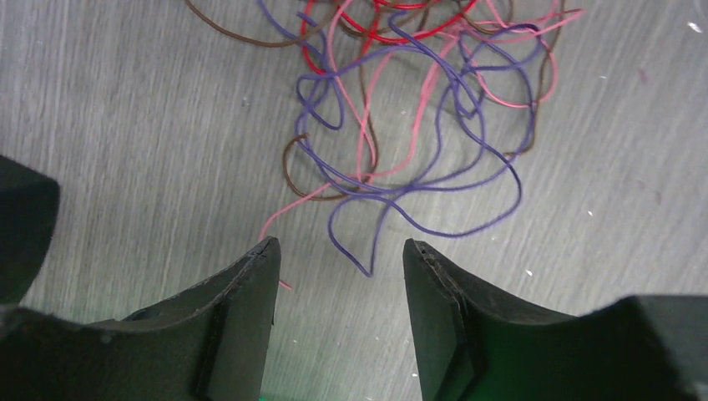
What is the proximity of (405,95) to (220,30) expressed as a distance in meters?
0.098

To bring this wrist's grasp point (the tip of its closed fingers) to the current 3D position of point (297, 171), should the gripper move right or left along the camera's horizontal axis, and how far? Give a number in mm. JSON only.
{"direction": "left", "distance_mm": 27}

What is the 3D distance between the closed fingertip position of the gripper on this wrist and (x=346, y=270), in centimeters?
6.3

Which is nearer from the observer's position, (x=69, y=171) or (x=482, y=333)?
(x=482, y=333)

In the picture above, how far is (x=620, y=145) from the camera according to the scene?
0.670 ft

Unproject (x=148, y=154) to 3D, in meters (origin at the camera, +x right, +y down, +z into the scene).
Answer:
(-0.107, -0.024, 0.187)

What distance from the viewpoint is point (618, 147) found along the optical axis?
0.670 feet

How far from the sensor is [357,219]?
20.2 cm

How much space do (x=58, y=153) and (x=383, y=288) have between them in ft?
0.616

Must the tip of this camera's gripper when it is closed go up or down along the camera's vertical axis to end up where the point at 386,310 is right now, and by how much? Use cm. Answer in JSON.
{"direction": "down", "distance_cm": 4.7}

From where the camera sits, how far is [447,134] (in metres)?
0.196

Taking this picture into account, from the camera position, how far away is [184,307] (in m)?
0.078

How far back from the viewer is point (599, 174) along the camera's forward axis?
207 millimetres

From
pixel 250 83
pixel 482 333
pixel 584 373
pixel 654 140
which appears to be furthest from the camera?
pixel 654 140

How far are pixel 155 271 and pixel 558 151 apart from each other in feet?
0.775

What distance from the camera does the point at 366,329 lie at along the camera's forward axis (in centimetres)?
21.7

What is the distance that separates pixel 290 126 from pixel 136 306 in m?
0.135

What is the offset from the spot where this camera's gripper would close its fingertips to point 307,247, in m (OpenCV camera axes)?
(-0.023, 0.008, 0.054)

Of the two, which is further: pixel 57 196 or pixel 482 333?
pixel 57 196

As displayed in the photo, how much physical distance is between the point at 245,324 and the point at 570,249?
0.655ft

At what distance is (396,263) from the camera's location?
0.688 feet

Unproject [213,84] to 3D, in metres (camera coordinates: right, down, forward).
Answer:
(-0.071, -0.059, 0.182)

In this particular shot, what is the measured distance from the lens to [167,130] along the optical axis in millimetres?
185

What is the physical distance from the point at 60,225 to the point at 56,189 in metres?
0.020

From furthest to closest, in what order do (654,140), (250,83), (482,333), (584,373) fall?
(654,140) > (250,83) > (482,333) > (584,373)

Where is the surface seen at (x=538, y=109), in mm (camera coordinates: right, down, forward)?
(101, -50, 197)

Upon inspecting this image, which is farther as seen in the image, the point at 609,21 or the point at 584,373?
the point at 609,21
